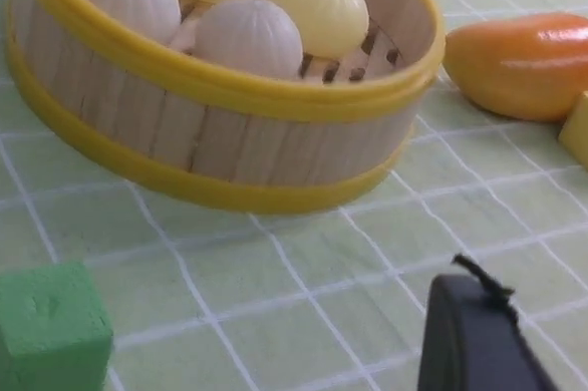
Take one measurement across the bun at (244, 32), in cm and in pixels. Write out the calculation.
Real size ≈ 5.0 cm
Edge pixels: (196, 21), (301, 47)
Size in pixels = √((301 − 196)² + (47 − 21)²) = 108 px
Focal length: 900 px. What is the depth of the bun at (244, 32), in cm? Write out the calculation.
Depth = focal length × real size / size in pixels = 900 × 5.0 / 108 = 41.7 cm
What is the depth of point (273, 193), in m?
0.401
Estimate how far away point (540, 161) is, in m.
0.502
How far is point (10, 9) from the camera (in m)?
0.444
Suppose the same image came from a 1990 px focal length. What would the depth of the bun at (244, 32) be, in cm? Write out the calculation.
Depth = focal length × real size / size in pixels = 1990 × 5.0 / 108 = 92.1 cm
